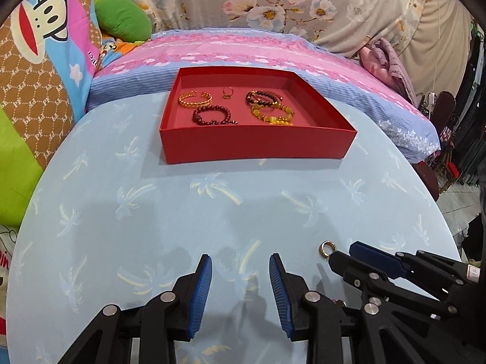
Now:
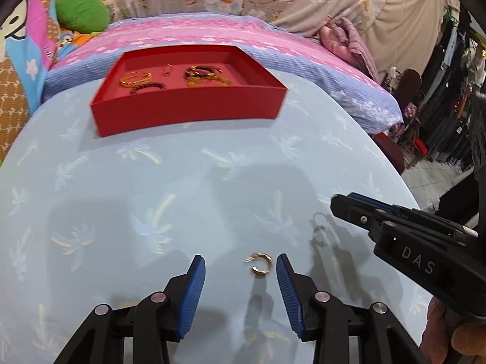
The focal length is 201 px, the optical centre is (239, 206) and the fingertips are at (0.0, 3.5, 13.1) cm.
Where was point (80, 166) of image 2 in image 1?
[146, 195]
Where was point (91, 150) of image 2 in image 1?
[158, 178]
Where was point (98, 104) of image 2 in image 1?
[168, 130]
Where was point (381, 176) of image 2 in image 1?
[428, 218]
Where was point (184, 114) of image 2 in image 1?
[256, 150]
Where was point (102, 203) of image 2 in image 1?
[180, 243]
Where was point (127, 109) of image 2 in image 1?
[199, 140]
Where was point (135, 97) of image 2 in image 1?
[209, 129]
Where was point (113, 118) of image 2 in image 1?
[183, 147]
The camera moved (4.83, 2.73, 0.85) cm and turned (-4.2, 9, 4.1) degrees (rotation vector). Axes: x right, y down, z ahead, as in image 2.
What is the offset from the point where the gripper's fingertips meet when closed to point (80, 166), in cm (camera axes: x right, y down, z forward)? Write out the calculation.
Match in image 1: (146, 195)
Lens distortion: too large to triangulate
Depth by eye ≈ 16.5 cm
Right of the camera ≈ -17.4 cm
Down from the camera ≈ -4.4 cm
Offset = (right, down, depth) - fingertips = (-17.4, -4.4, 16.5) - (0.0, 3.5, 13.1) = (-17.4, -7.9, 3.4) cm
Is that point where the fingertips would close? no
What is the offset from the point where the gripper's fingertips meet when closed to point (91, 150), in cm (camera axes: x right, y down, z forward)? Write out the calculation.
Match in image 1: (158, 178)
Lens distortion: too large to triangulate
Depth by eye ≈ 17.8 cm
Right of the camera ≈ -17.0 cm
Down from the camera ≈ -6.4 cm
Offset = (right, down, depth) - fingertips = (-17.0, -6.4, 17.8) - (0.0, 3.5, 13.1) = (-17.0, -9.9, 4.7) cm
Is that point where the fingertips would close? no
